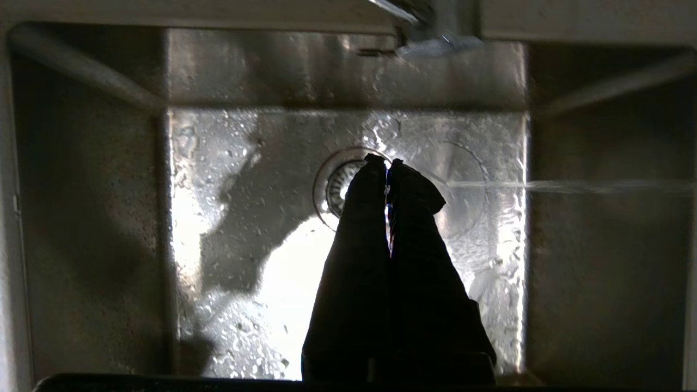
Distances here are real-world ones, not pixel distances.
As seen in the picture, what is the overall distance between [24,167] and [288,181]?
257 millimetres

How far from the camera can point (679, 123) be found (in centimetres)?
28.2

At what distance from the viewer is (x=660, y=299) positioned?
30.5cm

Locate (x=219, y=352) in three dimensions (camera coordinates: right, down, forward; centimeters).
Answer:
(-17.1, 19.7, 46.0)

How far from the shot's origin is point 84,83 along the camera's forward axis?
0.944 feet

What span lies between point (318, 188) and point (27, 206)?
281mm

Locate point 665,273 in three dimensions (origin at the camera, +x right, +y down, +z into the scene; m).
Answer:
(0.265, 0.061, 0.298)

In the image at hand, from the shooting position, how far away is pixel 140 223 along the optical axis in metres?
0.382

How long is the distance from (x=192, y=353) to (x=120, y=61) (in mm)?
355

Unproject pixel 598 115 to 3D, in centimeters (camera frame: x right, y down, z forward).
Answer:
(24.2, -8.4, 34.7)

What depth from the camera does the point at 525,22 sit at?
254mm

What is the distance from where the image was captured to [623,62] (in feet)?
0.950

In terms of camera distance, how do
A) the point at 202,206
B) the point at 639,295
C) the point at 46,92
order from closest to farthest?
the point at 46,92, the point at 639,295, the point at 202,206

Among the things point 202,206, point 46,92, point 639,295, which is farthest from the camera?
point 202,206

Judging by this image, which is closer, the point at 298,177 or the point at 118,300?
the point at 118,300

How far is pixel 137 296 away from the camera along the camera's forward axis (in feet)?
1.216

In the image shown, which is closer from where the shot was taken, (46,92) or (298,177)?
(46,92)

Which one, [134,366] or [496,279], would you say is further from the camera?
[496,279]

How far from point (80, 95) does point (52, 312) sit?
0.169 metres

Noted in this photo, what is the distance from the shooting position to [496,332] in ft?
1.597

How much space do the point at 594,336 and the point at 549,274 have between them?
0.266 feet

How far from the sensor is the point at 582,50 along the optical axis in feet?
0.896

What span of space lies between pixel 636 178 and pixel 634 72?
0.091 m
